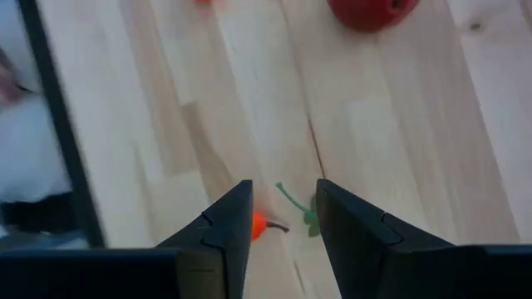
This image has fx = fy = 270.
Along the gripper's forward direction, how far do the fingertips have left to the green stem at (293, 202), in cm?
About 6.0 cm.

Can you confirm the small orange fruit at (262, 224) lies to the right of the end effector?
No.

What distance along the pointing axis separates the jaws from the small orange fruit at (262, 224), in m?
About 0.052 m.

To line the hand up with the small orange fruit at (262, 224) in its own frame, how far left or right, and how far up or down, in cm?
1.2 cm left, 5.2 cm down.

